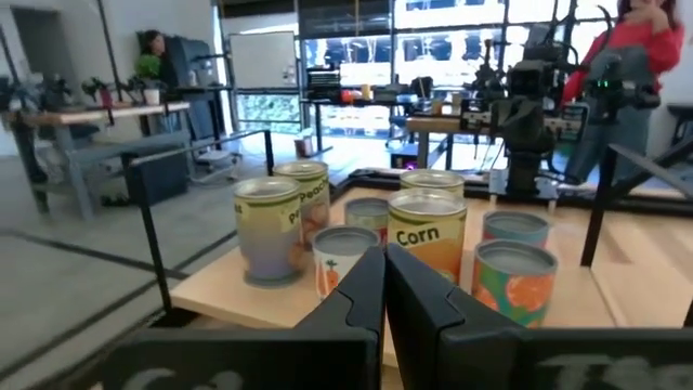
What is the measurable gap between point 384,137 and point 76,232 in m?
3.282

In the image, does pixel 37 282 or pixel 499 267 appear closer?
pixel 499 267

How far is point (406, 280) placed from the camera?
79 mm

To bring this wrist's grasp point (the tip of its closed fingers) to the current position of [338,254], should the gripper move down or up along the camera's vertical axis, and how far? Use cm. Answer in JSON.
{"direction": "down", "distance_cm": 2.9}

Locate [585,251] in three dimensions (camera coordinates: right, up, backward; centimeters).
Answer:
(25.3, -5.7, -37.3)

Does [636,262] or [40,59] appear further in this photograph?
[40,59]

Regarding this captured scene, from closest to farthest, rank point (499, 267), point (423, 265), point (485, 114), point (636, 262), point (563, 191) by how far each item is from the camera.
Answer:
point (423, 265) < point (499, 267) < point (636, 262) < point (485, 114) < point (563, 191)

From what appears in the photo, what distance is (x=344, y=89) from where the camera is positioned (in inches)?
157.67

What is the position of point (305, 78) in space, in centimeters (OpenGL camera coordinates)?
(-53.2, 145.3, -423.8)

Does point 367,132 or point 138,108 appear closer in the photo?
point 138,108

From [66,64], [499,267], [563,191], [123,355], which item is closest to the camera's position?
[123,355]

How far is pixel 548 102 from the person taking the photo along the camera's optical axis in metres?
0.553

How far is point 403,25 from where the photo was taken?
3937 mm

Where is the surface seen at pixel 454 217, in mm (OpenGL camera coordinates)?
(81, -14, -273)

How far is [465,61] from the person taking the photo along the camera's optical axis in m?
3.865

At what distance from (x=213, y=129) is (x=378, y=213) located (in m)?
4.162

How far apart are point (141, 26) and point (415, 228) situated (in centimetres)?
462.7

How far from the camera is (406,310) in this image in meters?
0.078

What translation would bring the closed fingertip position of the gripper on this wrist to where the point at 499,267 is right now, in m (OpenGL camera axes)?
(0.114, -0.037, -0.180)

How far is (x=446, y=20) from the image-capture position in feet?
12.487

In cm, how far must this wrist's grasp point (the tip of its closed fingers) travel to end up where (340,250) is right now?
20.2

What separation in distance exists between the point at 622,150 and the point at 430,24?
159.49 inches

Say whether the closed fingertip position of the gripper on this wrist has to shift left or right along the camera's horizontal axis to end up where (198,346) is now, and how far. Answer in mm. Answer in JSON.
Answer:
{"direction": "left", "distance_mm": 25}

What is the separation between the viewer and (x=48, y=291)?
1.878 m

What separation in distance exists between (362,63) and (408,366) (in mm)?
4418

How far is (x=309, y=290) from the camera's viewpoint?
0.345m

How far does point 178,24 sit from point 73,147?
2.093 m
